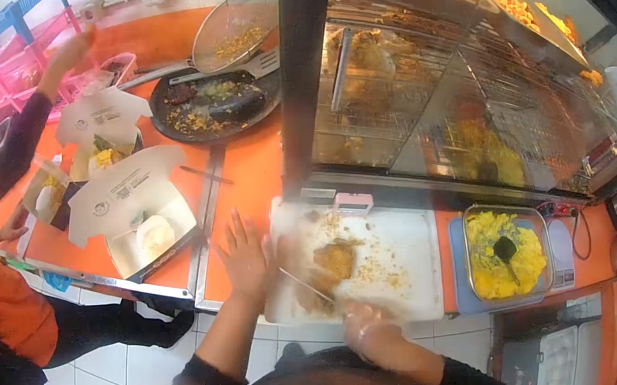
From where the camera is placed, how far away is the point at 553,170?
0.54 m

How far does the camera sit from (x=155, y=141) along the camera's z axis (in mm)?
580

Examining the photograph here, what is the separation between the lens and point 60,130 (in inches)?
19.18

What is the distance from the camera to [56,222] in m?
0.48

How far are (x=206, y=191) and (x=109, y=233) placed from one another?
0.741 ft

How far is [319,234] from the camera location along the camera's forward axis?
0.53 meters

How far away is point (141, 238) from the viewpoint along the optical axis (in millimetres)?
461

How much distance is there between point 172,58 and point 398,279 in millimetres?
1113

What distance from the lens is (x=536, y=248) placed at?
51.2 cm

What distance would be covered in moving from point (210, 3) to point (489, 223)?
982 mm

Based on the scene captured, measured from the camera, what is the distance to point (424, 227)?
558 mm

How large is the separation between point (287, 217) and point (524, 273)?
557 millimetres

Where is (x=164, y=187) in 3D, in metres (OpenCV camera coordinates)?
(-0.288, -0.013, 0.516)

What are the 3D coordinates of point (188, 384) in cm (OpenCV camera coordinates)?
(-17.7, 28.5, 31.9)

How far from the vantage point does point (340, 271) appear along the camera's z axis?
50.3 cm

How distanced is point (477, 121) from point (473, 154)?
8.8cm

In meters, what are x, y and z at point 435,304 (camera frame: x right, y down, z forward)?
(0.252, 0.215, 0.485)
